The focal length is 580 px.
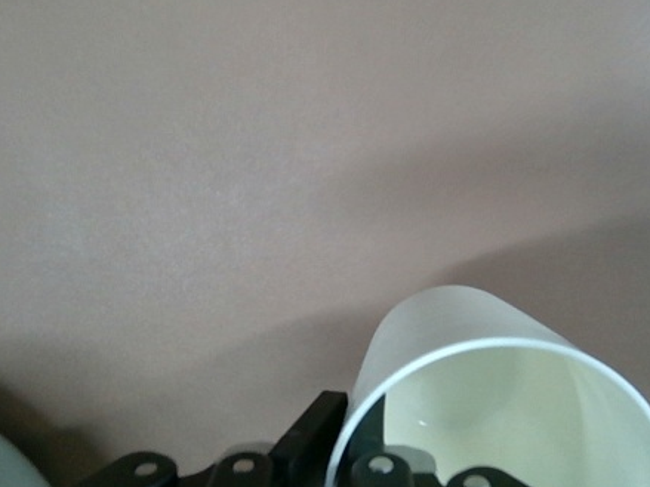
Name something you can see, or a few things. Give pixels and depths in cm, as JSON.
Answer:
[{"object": "cup", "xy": [523, 412], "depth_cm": 20.9}]

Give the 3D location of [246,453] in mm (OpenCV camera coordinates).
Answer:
(-17, 45, 126)

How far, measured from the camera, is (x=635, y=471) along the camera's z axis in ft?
0.469

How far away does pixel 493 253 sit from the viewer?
266 millimetres

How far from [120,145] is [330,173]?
0.331ft

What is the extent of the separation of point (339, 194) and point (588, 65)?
131 mm

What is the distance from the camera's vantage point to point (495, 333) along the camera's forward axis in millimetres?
139

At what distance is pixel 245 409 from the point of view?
0.286 metres

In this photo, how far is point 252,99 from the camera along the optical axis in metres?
0.272

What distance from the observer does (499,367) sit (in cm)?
22.1

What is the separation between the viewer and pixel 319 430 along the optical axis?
0.458 ft

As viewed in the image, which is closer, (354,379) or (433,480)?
(433,480)

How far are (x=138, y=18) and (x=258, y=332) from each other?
15.9cm

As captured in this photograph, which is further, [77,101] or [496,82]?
[77,101]

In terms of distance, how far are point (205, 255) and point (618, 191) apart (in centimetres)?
19.8

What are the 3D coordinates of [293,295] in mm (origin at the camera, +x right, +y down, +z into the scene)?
(-14, 25, 278)

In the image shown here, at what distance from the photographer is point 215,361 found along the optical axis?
28.5 cm

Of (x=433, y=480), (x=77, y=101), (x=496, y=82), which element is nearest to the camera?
(x=433, y=480)
